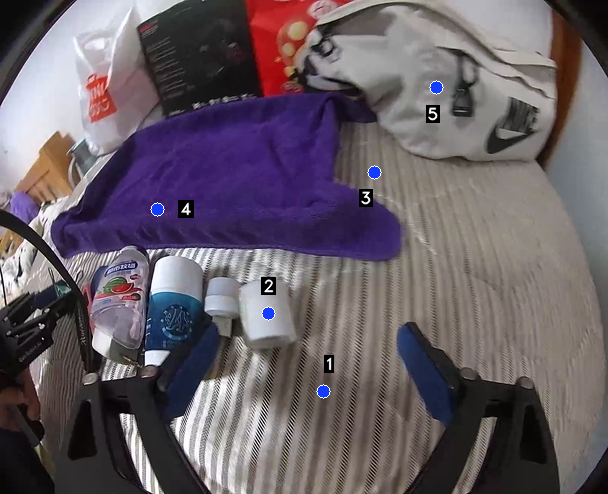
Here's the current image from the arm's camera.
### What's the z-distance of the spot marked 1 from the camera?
0.114 metres

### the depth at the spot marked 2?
0.115 metres

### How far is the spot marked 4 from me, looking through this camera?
0.198 metres

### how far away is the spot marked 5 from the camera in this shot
0.141 metres

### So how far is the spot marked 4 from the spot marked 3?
0.217 metres

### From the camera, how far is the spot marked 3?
0.202 metres

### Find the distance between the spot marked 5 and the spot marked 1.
0.248 metres

